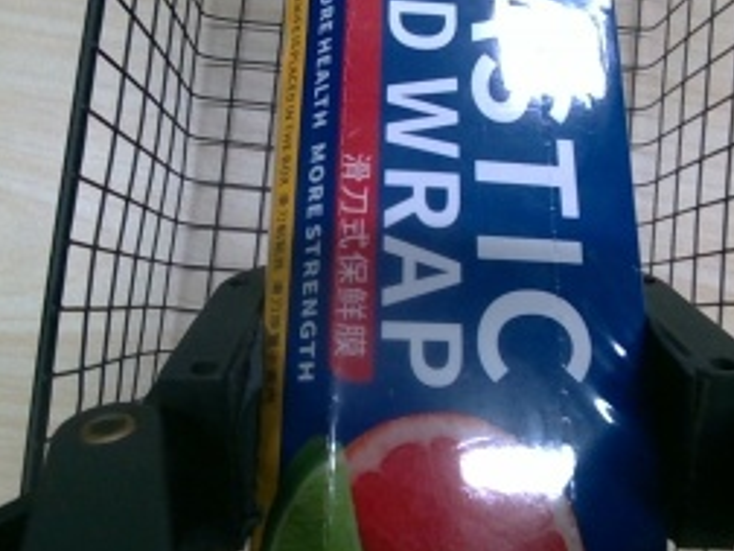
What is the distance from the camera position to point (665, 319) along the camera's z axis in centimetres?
8.4

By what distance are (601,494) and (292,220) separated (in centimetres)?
5.2

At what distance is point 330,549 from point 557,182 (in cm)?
5.5

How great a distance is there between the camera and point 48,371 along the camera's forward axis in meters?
0.12

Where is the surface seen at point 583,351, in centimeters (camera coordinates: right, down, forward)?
(2.8, 1.0, 8.0)

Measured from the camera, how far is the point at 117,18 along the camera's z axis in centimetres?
20.0

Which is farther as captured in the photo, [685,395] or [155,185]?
[155,185]

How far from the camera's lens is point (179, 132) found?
0.20 m

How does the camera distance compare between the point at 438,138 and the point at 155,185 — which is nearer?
the point at 438,138

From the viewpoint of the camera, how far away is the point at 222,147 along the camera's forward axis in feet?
0.65

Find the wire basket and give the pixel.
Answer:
(138, 141)

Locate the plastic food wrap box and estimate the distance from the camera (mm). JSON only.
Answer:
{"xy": [458, 284], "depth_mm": 81}

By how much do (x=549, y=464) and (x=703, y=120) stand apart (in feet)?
0.54

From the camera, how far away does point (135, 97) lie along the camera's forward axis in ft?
0.65

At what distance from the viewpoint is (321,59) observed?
0.295ft

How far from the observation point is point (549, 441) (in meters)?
0.08

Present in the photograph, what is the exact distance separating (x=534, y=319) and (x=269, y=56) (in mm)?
149

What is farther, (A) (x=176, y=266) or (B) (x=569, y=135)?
(A) (x=176, y=266)

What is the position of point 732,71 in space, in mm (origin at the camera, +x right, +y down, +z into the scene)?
(122, -68, 207)
